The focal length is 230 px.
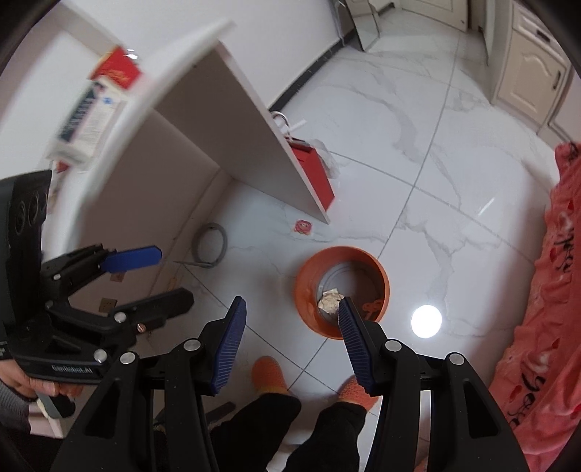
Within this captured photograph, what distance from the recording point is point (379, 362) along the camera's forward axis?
6.6 cm

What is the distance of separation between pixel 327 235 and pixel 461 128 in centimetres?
83.9

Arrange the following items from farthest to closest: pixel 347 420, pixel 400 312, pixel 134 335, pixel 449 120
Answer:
pixel 449 120
pixel 400 312
pixel 347 420
pixel 134 335

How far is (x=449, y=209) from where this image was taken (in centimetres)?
67.9

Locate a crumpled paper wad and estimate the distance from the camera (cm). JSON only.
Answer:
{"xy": [329, 300], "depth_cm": 70.3}

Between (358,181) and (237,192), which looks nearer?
(358,181)

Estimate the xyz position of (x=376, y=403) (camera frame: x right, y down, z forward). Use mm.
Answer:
(295, 568, 569)

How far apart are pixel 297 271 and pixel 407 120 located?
33.29 inches

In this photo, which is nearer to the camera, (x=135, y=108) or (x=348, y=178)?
(x=135, y=108)

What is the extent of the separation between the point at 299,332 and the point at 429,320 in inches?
18.02

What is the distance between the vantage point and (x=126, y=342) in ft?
0.27

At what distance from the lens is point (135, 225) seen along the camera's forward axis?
0.76m

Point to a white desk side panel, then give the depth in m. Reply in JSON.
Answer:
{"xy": [254, 127], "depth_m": 0.394}

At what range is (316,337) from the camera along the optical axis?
28.46 inches

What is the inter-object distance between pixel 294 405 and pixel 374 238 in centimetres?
64.8

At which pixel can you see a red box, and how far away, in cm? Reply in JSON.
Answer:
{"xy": [314, 174], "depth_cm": 63.7}

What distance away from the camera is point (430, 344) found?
1.889 ft

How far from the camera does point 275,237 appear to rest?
890 millimetres

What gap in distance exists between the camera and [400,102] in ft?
2.89

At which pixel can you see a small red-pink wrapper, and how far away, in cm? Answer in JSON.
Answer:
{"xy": [303, 227], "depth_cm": 86.2}

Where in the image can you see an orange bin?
(308, 291)

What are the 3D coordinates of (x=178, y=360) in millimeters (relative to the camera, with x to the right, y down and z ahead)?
(-39, 43, 62)
